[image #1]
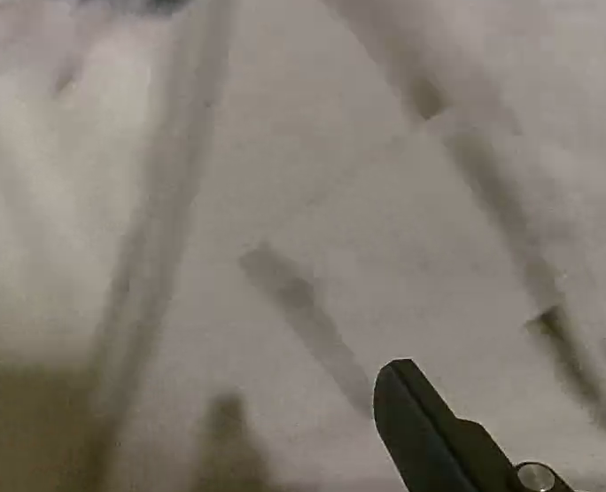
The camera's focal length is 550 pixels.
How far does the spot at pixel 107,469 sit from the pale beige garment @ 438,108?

About 19.0 cm.

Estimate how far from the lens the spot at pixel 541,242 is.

About 21.8 cm.

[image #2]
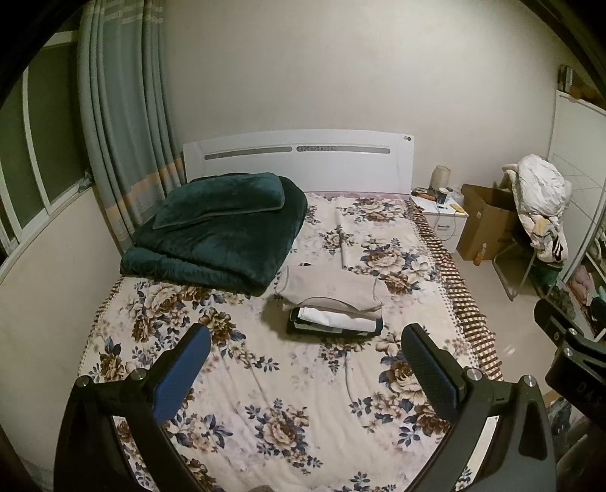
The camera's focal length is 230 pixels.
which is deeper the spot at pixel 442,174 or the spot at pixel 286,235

The spot at pixel 442,174.

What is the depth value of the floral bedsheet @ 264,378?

About 65.3 cm.

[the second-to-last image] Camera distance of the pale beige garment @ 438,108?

About 21.6 cm.

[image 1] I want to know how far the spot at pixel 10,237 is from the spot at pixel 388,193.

About 14.6 cm.

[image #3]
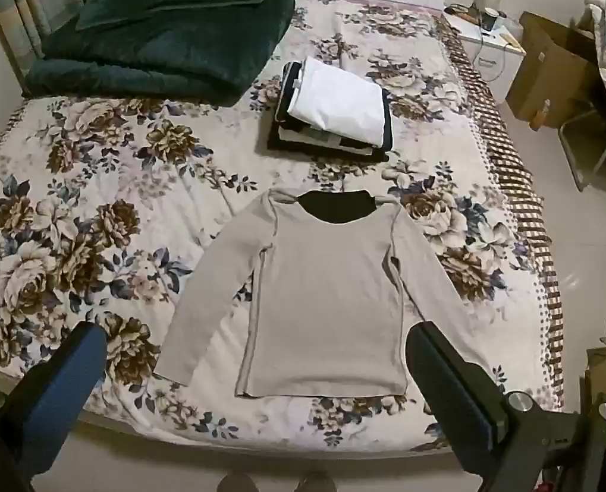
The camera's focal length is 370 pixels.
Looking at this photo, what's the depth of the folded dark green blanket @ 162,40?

About 94.0 cm.

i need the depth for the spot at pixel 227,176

About 89.2 cm.

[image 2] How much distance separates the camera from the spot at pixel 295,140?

About 153.0 cm.

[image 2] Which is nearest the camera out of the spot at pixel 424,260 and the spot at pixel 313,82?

The spot at pixel 424,260.

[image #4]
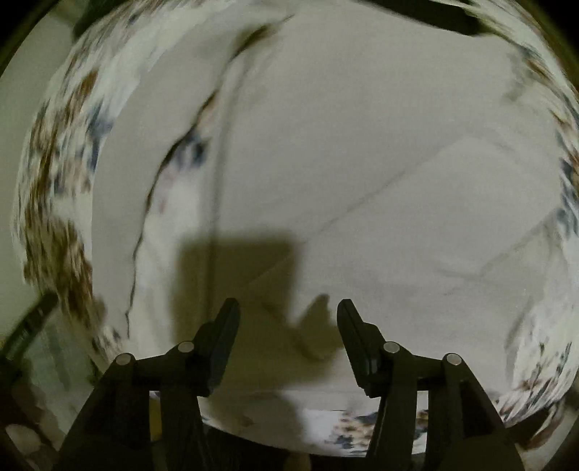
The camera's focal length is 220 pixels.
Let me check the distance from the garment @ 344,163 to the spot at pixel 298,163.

About 3.1 cm.

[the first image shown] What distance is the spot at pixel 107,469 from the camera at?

About 18.0 cm.

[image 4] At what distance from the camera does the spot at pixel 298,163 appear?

About 14.5 cm.

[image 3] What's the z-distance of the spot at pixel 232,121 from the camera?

About 98.9 cm.

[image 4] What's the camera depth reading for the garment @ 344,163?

About 13.9 cm.

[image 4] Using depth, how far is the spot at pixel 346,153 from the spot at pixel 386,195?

About 3.9 cm.

